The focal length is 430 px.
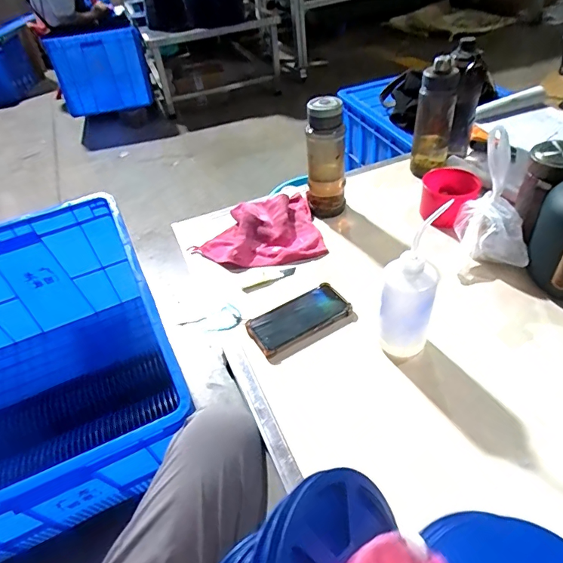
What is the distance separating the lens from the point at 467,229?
763 millimetres

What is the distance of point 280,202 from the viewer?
34.92 inches

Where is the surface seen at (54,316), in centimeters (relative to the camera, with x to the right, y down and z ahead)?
(-62.7, 9.7, 119.5)

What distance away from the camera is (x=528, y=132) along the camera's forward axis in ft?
3.216

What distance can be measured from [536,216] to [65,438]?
1005 millimetres

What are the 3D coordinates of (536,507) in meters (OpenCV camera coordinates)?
(0.282, 0.250, 0.478)

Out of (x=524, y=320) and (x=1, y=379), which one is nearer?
(x=524, y=320)

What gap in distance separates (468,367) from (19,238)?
980mm

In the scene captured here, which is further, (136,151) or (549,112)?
(136,151)

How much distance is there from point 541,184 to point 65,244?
3.362 ft

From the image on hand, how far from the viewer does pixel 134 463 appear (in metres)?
0.745

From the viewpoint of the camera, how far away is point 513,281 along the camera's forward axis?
28.17 inches

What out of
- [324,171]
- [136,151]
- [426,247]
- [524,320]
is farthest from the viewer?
[136,151]

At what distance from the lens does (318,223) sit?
2.910 ft

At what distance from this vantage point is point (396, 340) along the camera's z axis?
1.965 feet

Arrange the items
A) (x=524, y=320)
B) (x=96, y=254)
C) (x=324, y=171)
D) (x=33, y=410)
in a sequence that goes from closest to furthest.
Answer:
1. (x=524, y=320)
2. (x=324, y=171)
3. (x=33, y=410)
4. (x=96, y=254)

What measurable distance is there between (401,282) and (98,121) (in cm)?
251.4

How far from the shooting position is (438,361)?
601mm

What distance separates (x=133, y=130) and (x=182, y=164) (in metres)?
0.498

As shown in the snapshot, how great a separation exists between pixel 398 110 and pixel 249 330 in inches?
40.04

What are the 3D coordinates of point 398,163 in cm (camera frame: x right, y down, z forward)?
(27.7, -28.0, 102.6)

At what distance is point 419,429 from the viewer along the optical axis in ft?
1.845
